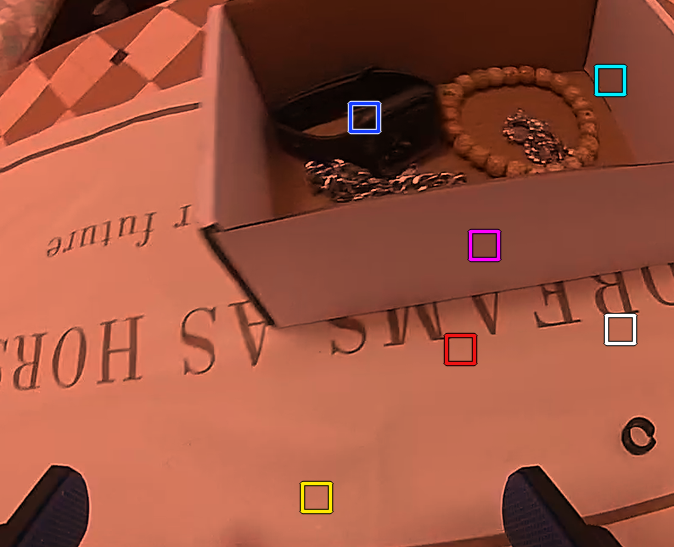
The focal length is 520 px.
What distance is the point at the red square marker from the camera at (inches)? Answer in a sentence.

The point at the red square marker has a depth from the camera of 7.3 inches.

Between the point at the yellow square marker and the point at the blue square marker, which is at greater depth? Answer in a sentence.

When the point at the yellow square marker and the point at the blue square marker are compared by camera distance, the farther is the point at the blue square marker.

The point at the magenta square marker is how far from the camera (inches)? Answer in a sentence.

Along the camera's viewing axis, the point at the magenta square marker is 6.3 inches out.

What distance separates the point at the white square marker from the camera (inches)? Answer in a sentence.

The distance between the lens and the point at the white square marker is 7.0 inches.

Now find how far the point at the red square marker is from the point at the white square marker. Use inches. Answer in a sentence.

The distance of the point at the white square marker from the point at the red square marker is about 2.6 inches.

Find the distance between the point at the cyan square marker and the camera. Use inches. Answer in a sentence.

Relative to the camera, the point at the cyan square marker sits at a depth of 8.5 inches.

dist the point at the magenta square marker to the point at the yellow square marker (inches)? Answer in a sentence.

In the real scene, the point at the magenta square marker and the point at the yellow square marker are separated by 4.0 inches, point to point.

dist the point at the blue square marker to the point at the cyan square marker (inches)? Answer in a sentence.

The point at the blue square marker and the point at the cyan square marker are 5.0 inches apart.

